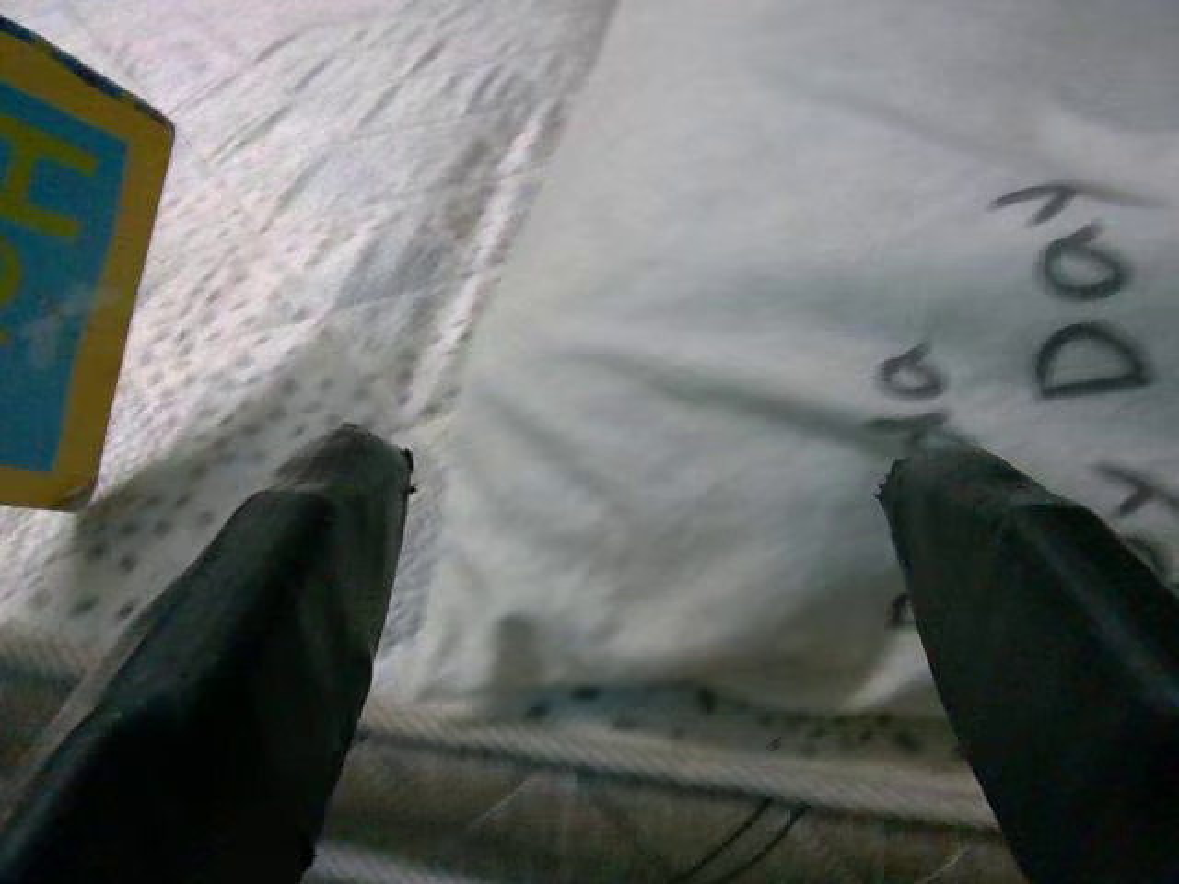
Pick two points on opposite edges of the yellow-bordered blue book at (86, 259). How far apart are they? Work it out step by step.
Real size ≈ 16.4 cm
Endpoints: (86, 69), (86, 501)
Apparent size = 501 - 69 = 432 px
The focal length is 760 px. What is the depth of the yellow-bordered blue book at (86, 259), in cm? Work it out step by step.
Depth = focal length * real size / apparent size = 760 * 16.4 / 432 = 28.9 cm
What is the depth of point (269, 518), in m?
0.07
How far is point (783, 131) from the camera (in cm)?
22.2
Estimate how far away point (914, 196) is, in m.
0.19
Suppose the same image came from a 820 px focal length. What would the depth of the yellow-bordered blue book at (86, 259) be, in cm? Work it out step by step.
Depth = focal length * real size / apparent size = 820 * 16.4 / 432 = 31.1 cm
